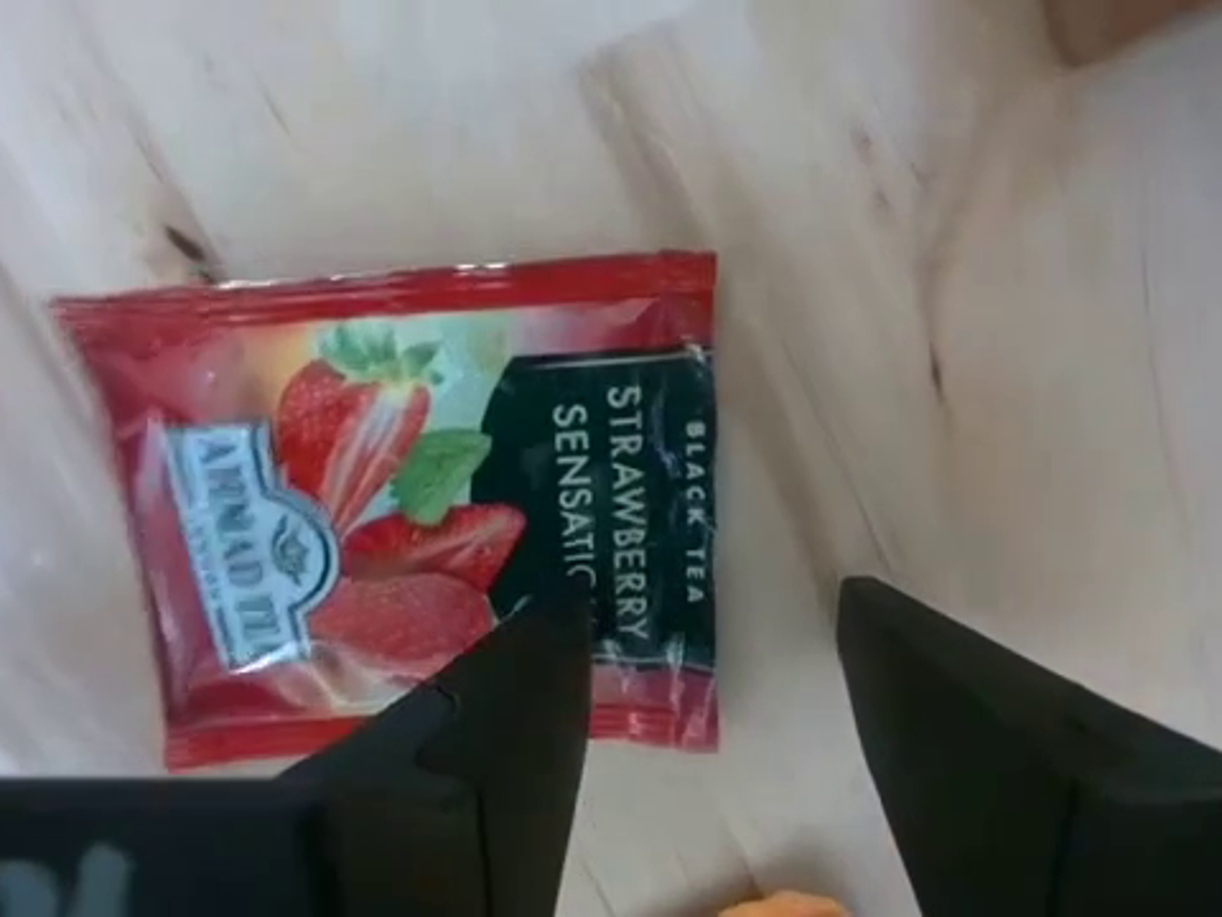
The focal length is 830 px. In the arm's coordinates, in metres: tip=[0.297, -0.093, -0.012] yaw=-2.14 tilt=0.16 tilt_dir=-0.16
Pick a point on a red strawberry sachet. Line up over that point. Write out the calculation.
Red strawberry sachet: at (421, 574)
Spot straight below the gripper: (719, 601)
Error right in the image ≈ -0.039 m
Error up in the image ≈ 0.004 m
Image right, in the arm's axes = (cos(yaw), sin(yaw)) = (cos(-2.14), sin(-2.14)) = (-0.539, -0.842)
Image up, in the arm's axes = (-sin(yaw), cos(yaw)) = (0.842, -0.539)
Move = error right * image right + error up * image up = -0.039 * (-0.539, -0.842) + 0.004 * (0.842, -0.539) = (0.024, 0.031) m
New position = tip + move = (0.297, -0.093) + (0.024, 0.031) = (0.321, -0.062) m
Distance to move = sqrt(0.024^2 + 0.031^2) = 0.039 m
Lined up to begin with (within 0.02 m)? 0.039 >= 0.02, so no
